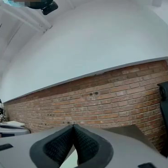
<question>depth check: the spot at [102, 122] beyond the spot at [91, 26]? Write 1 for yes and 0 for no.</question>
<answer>0</answer>
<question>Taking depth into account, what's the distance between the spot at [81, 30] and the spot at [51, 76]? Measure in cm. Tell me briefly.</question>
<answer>That's roughly 86.4 cm.</answer>
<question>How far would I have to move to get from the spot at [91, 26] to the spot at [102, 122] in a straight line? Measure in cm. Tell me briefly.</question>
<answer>Estimated: 134.6 cm.</answer>
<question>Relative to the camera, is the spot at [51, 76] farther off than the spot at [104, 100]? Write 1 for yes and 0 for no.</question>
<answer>1</answer>
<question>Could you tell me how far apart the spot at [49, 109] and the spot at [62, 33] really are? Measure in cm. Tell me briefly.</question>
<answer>Just about 138.8 cm.</answer>
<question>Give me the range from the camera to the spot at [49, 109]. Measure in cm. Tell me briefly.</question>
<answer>102.4 cm or so.</answer>
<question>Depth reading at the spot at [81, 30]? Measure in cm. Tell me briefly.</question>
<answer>Close to 94.6 cm.</answer>
